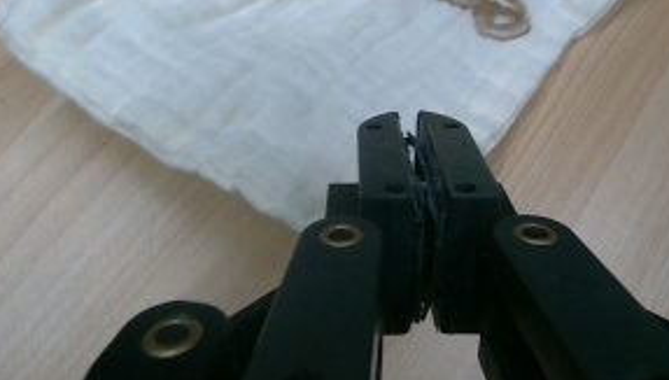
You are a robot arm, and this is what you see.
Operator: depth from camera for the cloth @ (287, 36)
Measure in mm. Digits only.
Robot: 179
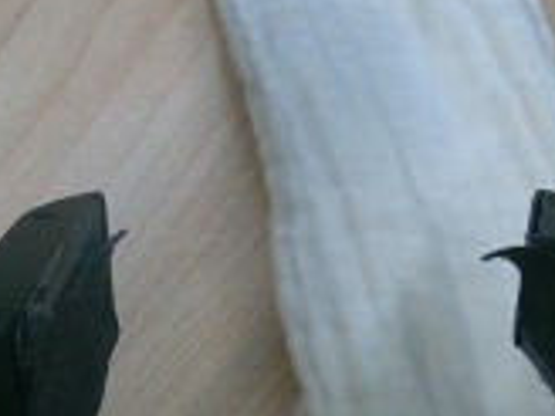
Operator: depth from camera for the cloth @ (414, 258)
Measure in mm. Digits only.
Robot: 143
